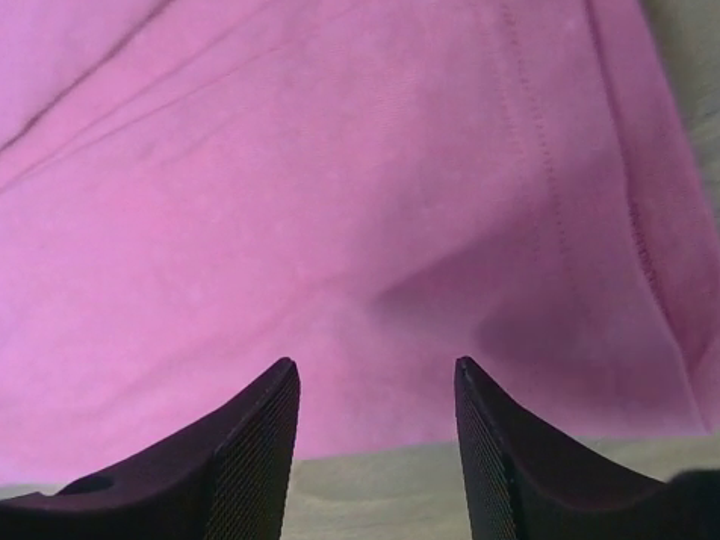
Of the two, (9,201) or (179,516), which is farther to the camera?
(9,201)

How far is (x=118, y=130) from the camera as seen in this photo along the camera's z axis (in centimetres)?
19.5

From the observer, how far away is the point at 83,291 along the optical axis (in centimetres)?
24.1

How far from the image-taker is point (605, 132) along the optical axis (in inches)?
4.86

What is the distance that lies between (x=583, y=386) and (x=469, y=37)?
88mm

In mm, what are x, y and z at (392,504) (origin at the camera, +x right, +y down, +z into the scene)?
(12, 83, 207)

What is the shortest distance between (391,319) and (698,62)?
0.099m

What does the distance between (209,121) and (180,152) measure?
1.6cm

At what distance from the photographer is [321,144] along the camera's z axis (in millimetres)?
160

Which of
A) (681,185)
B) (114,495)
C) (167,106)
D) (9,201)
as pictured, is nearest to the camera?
(114,495)

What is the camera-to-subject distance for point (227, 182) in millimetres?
181

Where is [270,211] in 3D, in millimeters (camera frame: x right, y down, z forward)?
(-26, -17, 178)

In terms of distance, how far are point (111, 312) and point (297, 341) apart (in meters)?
0.089

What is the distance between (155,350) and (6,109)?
0.099 m

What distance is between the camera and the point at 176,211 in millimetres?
197

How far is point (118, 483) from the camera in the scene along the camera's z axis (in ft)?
0.251

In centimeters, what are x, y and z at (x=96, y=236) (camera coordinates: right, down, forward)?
(-9.6, -1.2, 22.3)

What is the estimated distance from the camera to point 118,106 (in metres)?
0.190

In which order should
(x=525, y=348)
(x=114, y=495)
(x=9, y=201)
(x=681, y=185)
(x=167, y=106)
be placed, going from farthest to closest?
(x=9, y=201)
(x=167, y=106)
(x=525, y=348)
(x=681, y=185)
(x=114, y=495)

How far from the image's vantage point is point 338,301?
0.180 meters

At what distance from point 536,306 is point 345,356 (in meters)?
0.067

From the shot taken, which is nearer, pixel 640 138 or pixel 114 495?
pixel 114 495
